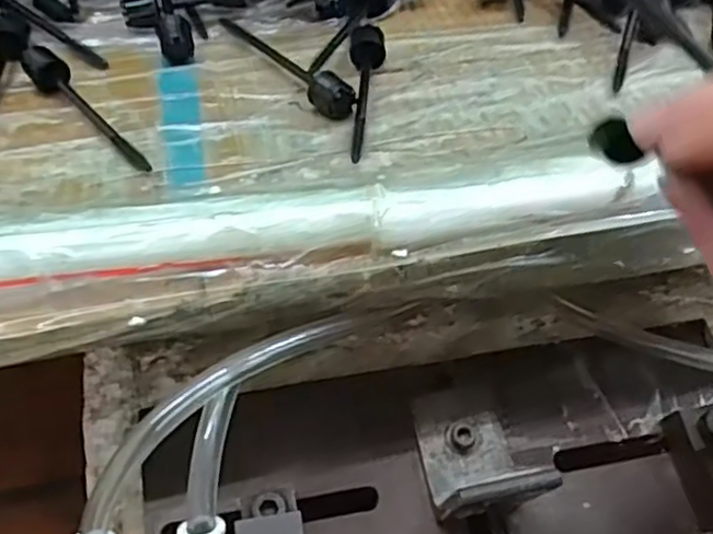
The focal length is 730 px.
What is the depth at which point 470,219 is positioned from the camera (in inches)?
9.40

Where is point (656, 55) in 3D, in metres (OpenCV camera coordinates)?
(0.136, -0.096, 0.330)

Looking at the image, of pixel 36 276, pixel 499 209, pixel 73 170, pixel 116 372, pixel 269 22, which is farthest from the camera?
pixel 269 22

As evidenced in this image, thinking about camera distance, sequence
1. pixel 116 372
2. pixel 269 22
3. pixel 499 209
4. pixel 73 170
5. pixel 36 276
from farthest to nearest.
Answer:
pixel 269 22 → pixel 116 372 → pixel 73 170 → pixel 499 209 → pixel 36 276

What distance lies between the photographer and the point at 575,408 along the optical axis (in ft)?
1.00

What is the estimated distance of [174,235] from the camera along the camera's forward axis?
22.6 centimetres

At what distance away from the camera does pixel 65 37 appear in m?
0.33

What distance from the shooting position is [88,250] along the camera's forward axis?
223 mm

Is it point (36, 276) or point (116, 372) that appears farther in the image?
point (116, 372)

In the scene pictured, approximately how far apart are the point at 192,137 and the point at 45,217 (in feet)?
0.24

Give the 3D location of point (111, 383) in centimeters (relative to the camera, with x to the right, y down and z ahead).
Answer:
(-10.3, 4.9, 30.7)

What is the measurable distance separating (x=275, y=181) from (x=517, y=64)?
5.31 inches

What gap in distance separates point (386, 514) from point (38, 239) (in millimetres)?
161

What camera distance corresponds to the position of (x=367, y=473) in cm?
28.9

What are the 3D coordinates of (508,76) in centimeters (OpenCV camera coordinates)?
(6.7, -8.4, 32.1)

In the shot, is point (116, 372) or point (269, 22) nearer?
point (116, 372)

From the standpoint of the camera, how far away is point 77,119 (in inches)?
11.61

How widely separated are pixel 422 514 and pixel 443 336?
0.270ft

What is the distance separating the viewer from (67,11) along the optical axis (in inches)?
13.22

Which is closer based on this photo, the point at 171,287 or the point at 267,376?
the point at 171,287

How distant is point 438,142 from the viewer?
28.7 centimetres

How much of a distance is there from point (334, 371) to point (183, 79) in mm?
142

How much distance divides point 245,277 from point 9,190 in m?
0.10
